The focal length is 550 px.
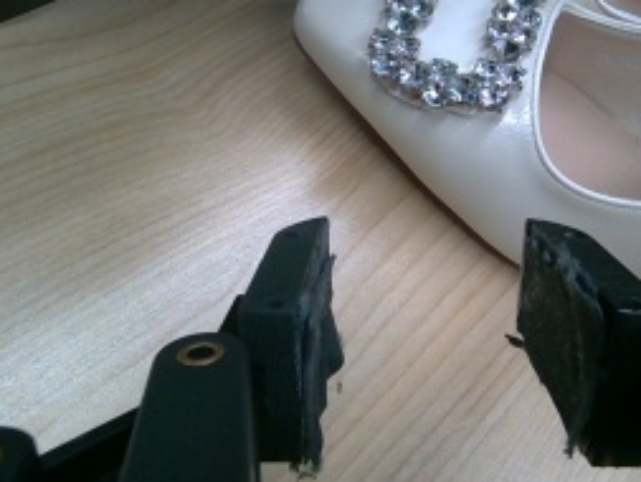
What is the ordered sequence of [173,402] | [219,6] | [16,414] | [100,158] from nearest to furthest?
1. [173,402]
2. [16,414]
3. [100,158]
4. [219,6]

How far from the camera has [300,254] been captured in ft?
0.295

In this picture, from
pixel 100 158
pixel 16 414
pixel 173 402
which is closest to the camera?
pixel 173 402

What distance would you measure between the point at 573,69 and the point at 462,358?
0.346 ft

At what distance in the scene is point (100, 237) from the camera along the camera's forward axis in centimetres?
14.6

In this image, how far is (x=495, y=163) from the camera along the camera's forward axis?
0.143 metres

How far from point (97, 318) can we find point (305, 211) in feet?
0.201

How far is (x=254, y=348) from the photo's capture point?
7.6 centimetres

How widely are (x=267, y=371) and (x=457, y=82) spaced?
97mm

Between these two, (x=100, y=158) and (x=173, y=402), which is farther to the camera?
(x=100, y=158)

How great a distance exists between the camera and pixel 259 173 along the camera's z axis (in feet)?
0.535

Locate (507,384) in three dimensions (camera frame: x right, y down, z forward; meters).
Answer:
(0.055, 0.042, 0.156)

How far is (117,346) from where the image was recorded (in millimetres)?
137

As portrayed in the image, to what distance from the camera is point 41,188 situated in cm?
14.8

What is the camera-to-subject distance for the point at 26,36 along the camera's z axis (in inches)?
6.39

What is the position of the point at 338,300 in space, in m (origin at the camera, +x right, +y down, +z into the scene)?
(0.005, 0.017, 0.154)

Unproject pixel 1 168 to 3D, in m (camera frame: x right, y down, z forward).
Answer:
(-0.080, -0.018, 0.147)

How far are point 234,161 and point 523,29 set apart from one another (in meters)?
0.088

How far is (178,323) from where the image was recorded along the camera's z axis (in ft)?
0.467

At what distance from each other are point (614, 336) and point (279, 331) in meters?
0.045

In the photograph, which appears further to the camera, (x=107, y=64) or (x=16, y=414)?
(x=107, y=64)

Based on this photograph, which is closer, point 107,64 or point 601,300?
point 601,300

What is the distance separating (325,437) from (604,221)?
0.094 m
